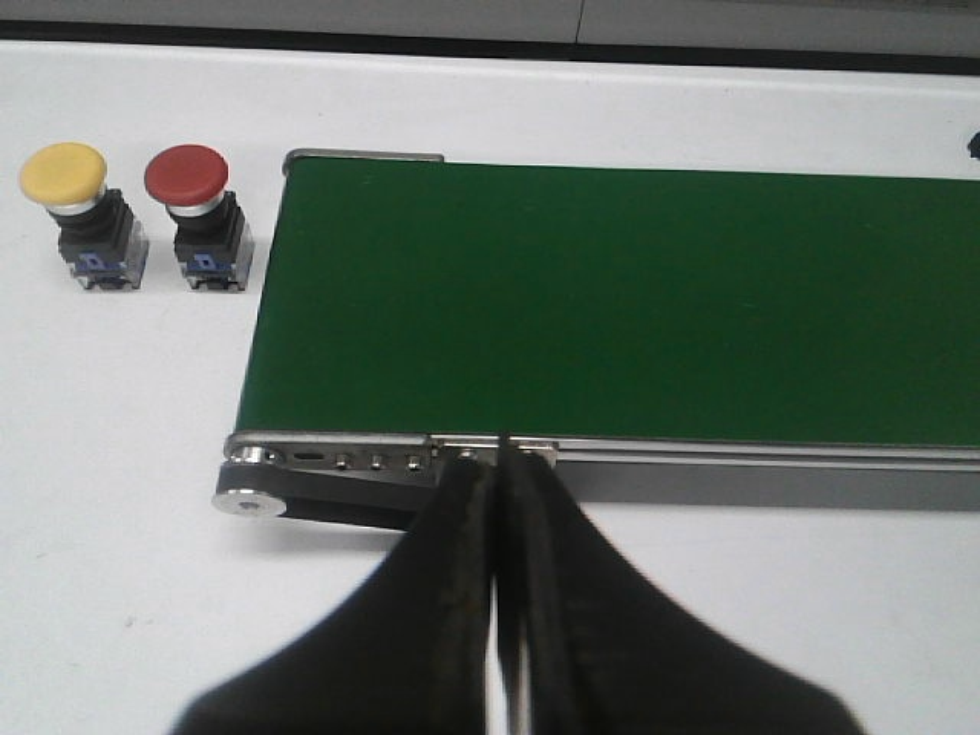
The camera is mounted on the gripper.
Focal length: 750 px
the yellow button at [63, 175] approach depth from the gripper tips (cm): 26.6
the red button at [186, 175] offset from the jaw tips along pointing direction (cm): 26.9
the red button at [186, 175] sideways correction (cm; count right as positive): -14.1
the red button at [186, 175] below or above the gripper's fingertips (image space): above
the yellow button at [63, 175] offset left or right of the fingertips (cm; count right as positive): -19.6
